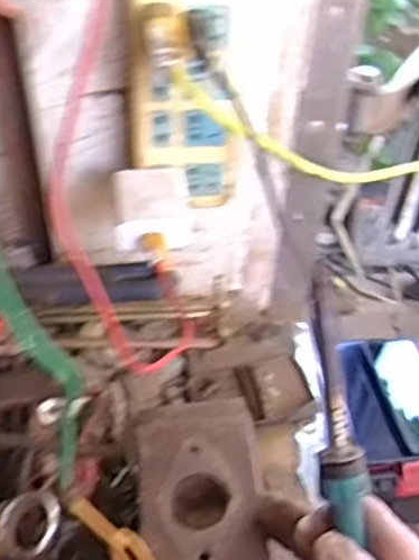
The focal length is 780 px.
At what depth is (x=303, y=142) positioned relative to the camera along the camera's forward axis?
65.2 cm

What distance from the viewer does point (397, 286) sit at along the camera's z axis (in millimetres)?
1247

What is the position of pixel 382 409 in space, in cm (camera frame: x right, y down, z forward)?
(19.8, 14.9, 88.0)

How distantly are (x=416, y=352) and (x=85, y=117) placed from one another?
0.50 meters

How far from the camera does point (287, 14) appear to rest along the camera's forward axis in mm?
566

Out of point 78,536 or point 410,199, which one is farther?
point 410,199

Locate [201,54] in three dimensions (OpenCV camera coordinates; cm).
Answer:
(-0.5, -14.8, 50.7)

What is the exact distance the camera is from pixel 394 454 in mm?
850

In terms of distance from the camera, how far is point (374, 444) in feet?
2.84

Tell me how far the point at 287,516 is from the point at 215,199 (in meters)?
0.27

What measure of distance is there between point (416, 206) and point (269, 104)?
0.944 ft

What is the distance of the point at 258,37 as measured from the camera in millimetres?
580

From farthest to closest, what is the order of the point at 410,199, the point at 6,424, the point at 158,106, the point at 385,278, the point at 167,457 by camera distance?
the point at 385,278 > the point at 410,199 > the point at 6,424 > the point at 158,106 > the point at 167,457

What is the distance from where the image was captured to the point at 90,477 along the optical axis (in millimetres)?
611

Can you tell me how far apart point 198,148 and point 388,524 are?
12.36 inches

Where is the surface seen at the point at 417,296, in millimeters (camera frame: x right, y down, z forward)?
(346, 27, 1270)

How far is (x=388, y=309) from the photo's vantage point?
1.22 m

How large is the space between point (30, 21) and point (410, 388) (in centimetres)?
60.5

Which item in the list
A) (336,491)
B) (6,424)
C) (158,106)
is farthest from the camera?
(6,424)

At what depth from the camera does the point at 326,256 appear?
50.77 inches

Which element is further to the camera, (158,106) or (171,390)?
(171,390)

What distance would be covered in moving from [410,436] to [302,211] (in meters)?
0.30

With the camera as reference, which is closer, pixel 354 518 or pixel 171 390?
pixel 354 518
